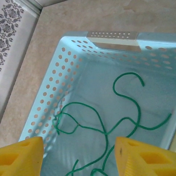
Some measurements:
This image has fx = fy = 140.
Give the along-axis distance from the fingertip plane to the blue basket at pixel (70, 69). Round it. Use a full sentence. The blue basket at pixel (70, 69) lies ahead of the gripper tips, along the gripper axis, by 21 cm.
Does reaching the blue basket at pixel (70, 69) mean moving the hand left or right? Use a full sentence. The blue basket at pixel (70, 69) is positioned to the gripper's left.
